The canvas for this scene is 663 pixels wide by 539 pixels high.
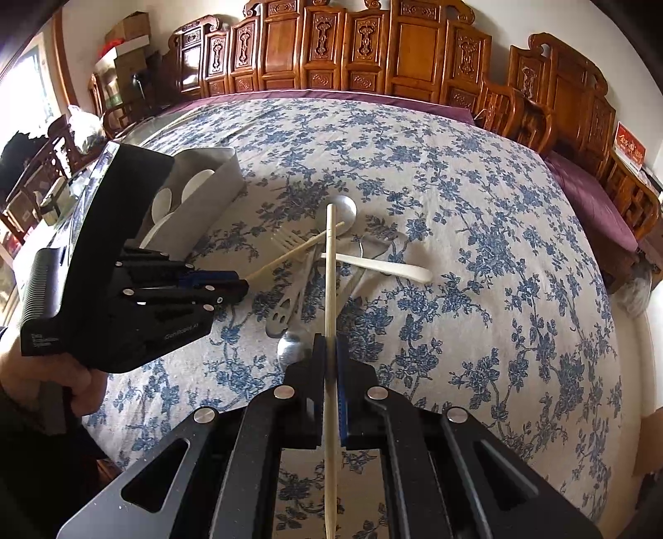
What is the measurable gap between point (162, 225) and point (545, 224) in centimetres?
49.1

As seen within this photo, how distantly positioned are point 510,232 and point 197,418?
0.353m

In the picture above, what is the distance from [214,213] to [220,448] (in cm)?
26.7

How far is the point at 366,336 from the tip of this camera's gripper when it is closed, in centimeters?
7.2

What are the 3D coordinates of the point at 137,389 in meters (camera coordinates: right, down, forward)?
(-0.172, 0.097, 0.164)

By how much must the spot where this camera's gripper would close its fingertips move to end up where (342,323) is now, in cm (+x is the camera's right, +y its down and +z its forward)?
(0.8, -0.2, 7.3)

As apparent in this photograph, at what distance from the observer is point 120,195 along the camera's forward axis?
7.2cm

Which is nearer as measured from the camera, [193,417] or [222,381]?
[193,417]

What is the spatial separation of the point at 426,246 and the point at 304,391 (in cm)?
21.1

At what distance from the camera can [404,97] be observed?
0.957 m

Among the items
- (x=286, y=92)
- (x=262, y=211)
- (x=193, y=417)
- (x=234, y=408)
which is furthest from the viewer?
(x=286, y=92)

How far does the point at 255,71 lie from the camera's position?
3.409 feet

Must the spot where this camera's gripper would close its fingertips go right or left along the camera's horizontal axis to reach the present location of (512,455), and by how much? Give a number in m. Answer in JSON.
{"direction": "right", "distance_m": 0.049}

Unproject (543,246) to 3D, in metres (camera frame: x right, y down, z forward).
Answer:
(0.286, -0.045, 0.251)

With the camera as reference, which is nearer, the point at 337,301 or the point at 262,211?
the point at 337,301

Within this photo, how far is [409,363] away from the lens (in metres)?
0.181

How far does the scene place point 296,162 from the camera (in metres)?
0.349

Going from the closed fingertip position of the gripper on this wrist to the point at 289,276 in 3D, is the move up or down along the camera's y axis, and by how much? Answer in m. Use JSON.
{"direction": "up", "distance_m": 0.040}

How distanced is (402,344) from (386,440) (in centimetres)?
13.3

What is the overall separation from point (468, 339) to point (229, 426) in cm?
19.2

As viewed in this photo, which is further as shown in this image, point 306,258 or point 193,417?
point 306,258

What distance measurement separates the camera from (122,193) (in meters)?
0.073

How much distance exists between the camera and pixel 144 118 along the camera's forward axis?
1.110m

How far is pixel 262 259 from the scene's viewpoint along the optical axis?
243 mm

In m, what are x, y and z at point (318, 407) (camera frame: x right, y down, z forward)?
(-0.004, 0.041, 0.075)

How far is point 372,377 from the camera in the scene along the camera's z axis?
0.090 m

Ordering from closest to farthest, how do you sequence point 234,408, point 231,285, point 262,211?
point 234,408
point 231,285
point 262,211
